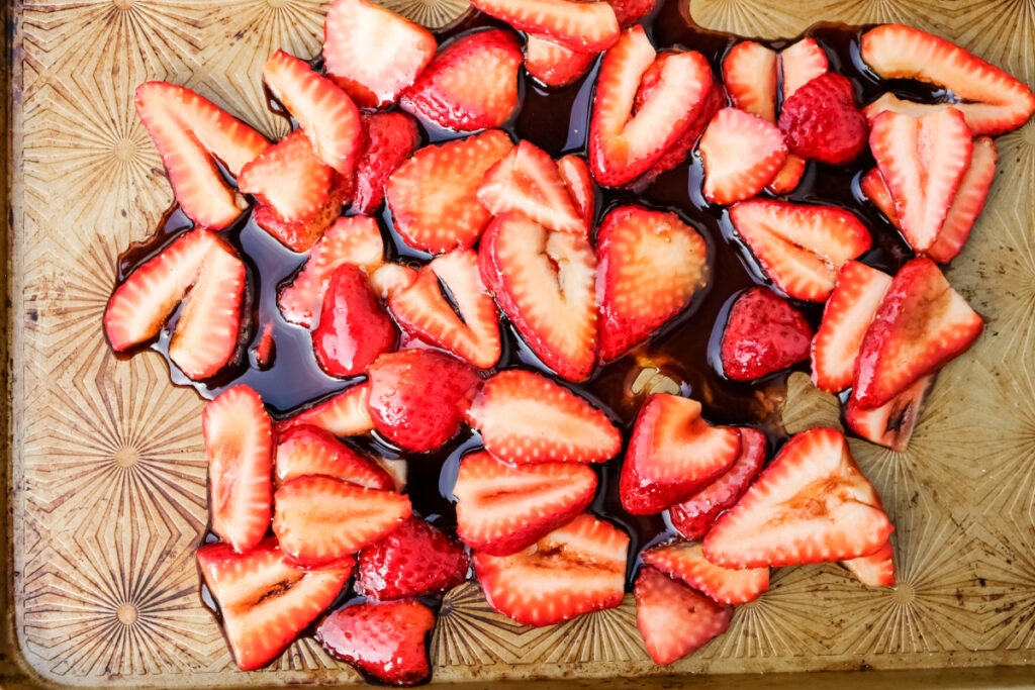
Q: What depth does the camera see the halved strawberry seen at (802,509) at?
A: 22.4 centimeters
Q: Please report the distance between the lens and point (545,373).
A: 23.2 centimeters
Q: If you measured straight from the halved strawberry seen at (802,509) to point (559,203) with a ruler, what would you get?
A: 8.8 centimeters
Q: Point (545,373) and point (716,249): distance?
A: 5.0 centimeters
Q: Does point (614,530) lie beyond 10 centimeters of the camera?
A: Yes
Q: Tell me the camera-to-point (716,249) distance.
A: 23.5 centimeters
